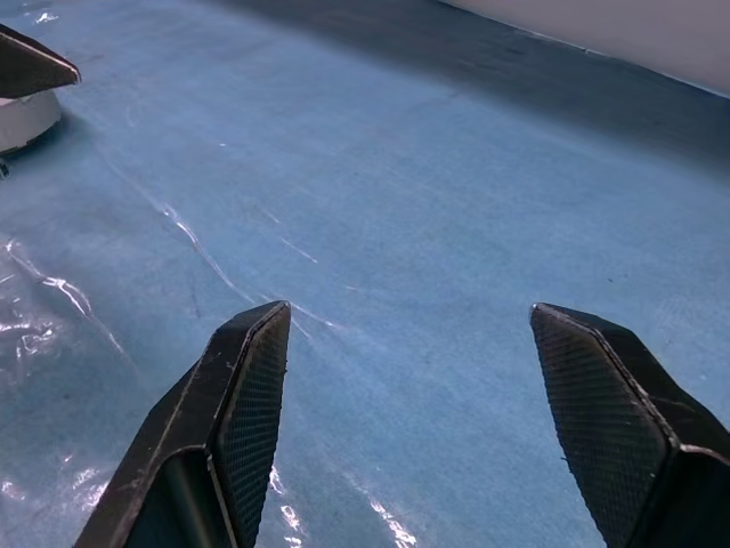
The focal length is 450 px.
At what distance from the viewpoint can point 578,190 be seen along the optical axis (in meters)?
0.280

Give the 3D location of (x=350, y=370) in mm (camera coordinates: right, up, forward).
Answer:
(-4, -38, 189)

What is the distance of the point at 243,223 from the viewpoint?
0.833 ft

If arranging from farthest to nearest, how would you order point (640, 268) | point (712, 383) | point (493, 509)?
point (640, 268) > point (712, 383) > point (493, 509)

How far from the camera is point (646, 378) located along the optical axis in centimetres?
7.0

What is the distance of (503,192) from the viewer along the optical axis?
27.6 centimetres

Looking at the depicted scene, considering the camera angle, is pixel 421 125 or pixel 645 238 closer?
pixel 645 238

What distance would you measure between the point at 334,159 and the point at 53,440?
0.710ft

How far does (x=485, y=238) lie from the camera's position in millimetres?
248

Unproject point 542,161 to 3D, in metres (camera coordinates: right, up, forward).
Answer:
(0.122, 0.079, 0.301)

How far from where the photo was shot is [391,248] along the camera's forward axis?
0.241m

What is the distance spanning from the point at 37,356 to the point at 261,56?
33.1 centimetres

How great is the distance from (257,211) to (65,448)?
5.81 inches

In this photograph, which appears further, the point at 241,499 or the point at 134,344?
the point at 134,344

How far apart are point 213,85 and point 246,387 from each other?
373 mm

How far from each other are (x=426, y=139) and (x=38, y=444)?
27.7cm

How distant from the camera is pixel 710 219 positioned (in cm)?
26.1

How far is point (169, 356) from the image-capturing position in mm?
194

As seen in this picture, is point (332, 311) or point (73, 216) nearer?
point (332, 311)

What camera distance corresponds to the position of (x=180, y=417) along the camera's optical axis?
0.064 meters

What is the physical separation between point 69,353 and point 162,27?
1.355 ft

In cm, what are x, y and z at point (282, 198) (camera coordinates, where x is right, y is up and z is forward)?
(-4.7, 4.9, 27.1)

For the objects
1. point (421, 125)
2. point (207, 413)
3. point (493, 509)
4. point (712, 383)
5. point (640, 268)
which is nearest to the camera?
point (207, 413)
